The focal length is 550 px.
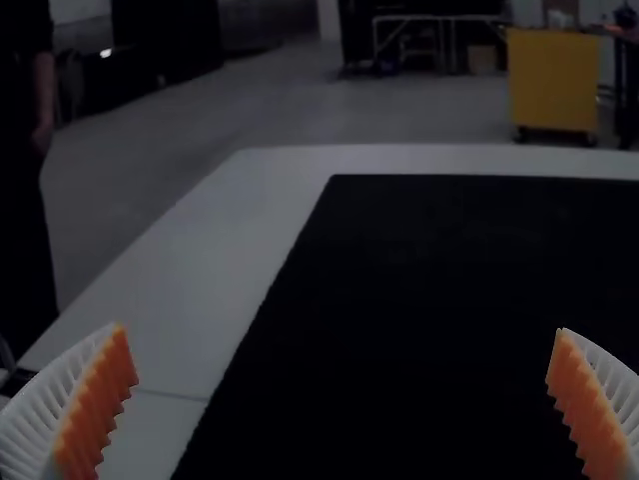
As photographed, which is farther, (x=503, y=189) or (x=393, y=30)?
(x=393, y=30)

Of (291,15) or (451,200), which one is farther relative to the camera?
(291,15)

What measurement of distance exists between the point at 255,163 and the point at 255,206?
0.773 ft

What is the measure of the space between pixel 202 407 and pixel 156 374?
68mm

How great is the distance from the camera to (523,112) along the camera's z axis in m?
3.574

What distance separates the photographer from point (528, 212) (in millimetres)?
711

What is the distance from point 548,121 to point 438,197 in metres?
3.137

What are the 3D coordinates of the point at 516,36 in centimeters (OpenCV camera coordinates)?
(117.3, -145.0, 332.9)

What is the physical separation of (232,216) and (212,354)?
1.089 feet

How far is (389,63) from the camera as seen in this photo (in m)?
5.917

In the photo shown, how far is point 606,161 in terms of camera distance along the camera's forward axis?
912mm

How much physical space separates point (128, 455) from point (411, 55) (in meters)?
6.043

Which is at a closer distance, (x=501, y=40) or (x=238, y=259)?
(x=238, y=259)

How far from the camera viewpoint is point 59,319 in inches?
21.29

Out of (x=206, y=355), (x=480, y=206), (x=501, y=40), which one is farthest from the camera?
(x=501, y=40)

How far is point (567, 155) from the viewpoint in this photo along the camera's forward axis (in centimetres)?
95.3

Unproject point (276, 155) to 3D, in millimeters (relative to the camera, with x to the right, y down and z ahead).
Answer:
(-132, -182, 1046)

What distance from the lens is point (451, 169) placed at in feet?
2.954

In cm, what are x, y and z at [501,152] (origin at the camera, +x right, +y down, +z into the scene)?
(29.2, -18.1, 97.7)

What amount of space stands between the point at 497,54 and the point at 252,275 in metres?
5.770

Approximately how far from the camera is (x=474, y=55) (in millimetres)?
5668

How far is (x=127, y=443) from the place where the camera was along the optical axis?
0.367 m

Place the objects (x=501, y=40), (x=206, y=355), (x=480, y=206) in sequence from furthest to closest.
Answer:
(x=501, y=40)
(x=480, y=206)
(x=206, y=355)
